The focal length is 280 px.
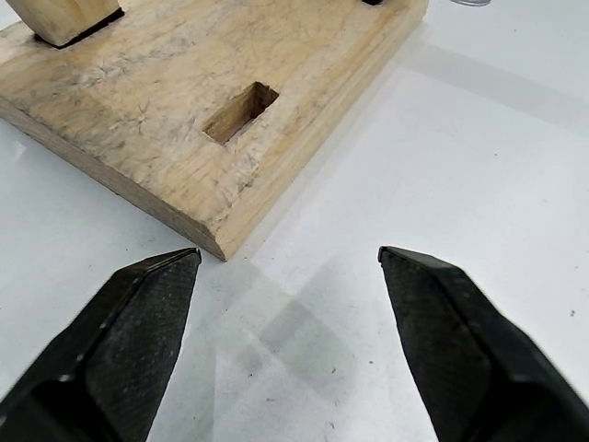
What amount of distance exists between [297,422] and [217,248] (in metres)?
0.070

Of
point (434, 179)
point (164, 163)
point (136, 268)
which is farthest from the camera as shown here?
point (434, 179)

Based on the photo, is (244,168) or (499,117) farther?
(499,117)

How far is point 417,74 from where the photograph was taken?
0.617 feet

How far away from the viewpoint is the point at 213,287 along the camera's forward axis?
118 mm

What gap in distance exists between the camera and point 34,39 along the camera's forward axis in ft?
0.443

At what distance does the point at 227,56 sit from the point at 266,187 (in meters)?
0.072

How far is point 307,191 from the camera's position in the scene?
140mm

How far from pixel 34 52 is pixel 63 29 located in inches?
0.71

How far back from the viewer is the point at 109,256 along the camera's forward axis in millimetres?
119

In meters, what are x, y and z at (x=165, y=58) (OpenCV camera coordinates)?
(-0.059, -0.085, 0.132)

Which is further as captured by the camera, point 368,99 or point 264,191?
point 368,99

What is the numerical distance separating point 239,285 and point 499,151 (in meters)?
0.167

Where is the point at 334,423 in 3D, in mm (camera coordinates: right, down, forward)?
(15, 65, 99)

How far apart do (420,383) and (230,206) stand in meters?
0.080

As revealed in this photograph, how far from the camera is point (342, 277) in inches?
4.78

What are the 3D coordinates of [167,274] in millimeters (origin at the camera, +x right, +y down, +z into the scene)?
(-35, 10, 79)

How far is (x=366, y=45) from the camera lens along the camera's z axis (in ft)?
0.494

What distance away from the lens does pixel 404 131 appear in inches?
6.44

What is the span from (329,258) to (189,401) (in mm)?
76

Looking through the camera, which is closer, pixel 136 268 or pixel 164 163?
pixel 136 268

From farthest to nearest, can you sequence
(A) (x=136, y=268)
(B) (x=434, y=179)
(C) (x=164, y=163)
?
(B) (x=434, y=179) > (C) (x=164, y=163) > (A) (x=136, y=268)

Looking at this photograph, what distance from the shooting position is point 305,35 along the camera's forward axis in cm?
14.9
